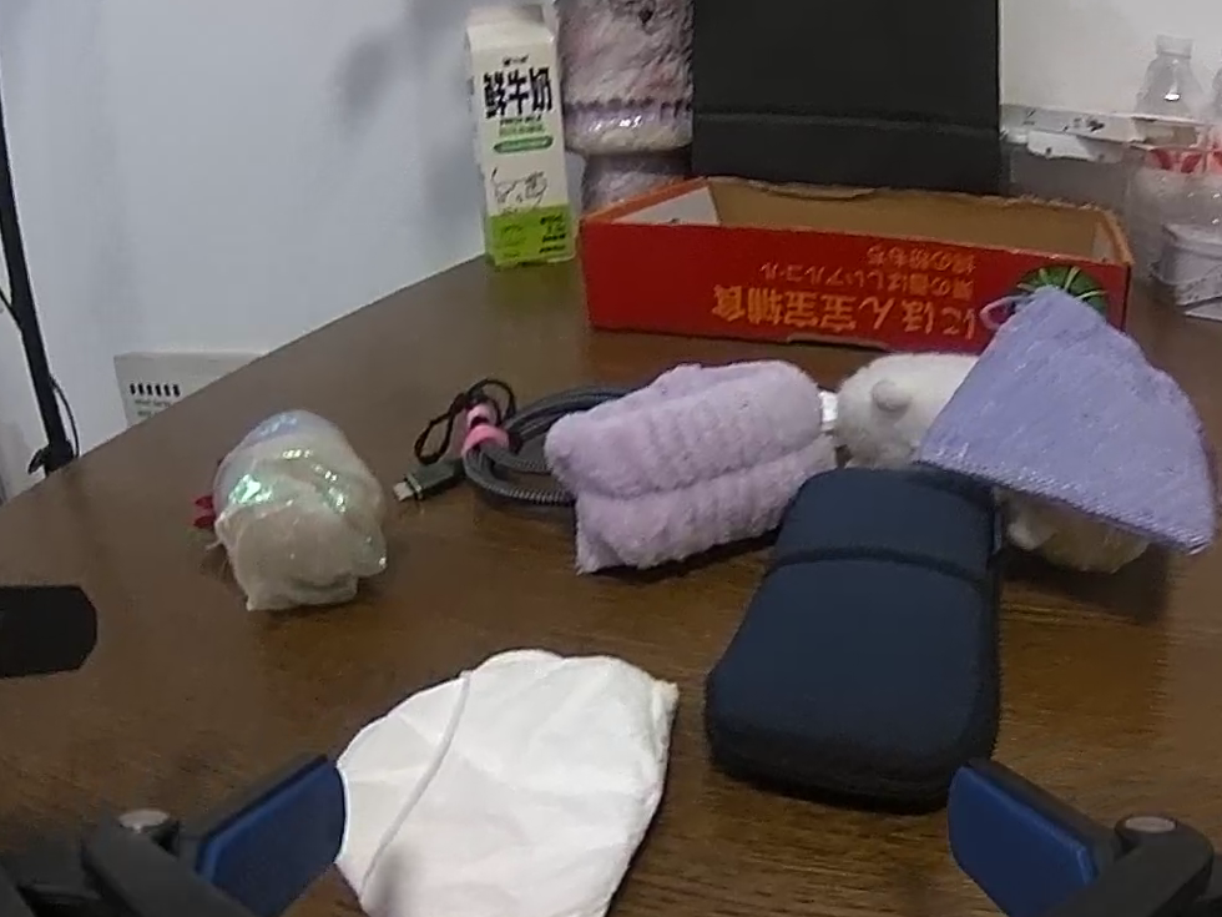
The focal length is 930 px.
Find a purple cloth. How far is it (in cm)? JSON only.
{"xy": [692, 464], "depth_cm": 28.9}
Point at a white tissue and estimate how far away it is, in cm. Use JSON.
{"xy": [505, 797], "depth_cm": 20.4}
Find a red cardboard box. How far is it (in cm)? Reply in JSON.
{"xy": [712, 256], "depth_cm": 51.6}
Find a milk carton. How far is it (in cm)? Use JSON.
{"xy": [519, 87], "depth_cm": 70.3}
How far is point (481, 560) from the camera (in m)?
0.33
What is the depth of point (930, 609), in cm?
23.5
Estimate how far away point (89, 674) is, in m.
0.27
